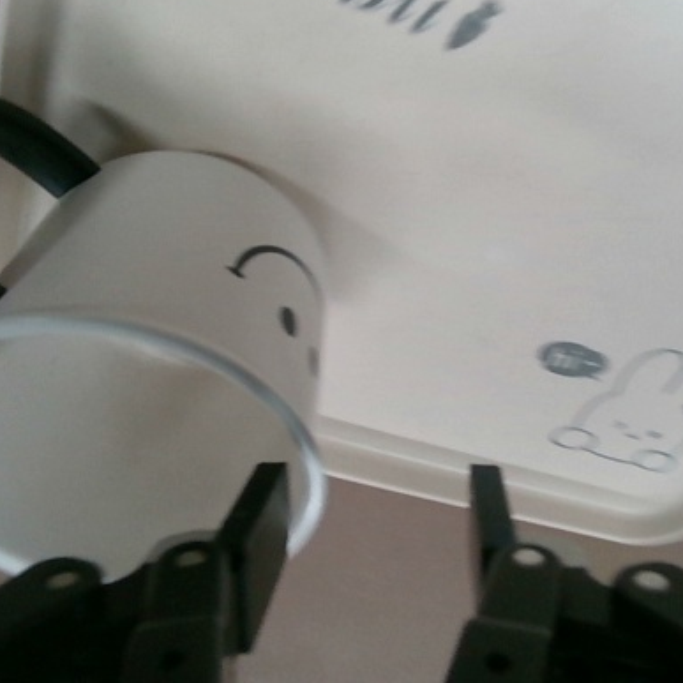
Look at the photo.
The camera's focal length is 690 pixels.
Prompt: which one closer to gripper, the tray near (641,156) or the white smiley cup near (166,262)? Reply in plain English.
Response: The white smiley cup.

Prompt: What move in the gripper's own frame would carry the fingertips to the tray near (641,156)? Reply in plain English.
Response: Move the gripper 3.1 inches to the right, 3.6 inches up and 2.0 inches forward.

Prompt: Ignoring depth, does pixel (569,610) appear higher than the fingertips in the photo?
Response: No.

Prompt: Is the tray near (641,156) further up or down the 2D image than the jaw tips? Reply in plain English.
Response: In the 2D image, the tray near (641,156) appears further up.

